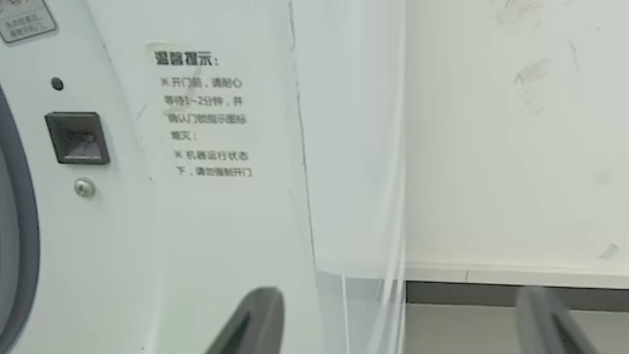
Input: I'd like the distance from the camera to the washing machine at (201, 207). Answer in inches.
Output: 9.7 in
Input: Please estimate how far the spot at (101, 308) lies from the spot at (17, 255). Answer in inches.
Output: 1.8 in
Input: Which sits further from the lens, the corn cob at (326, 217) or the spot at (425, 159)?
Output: can't see any corn cob
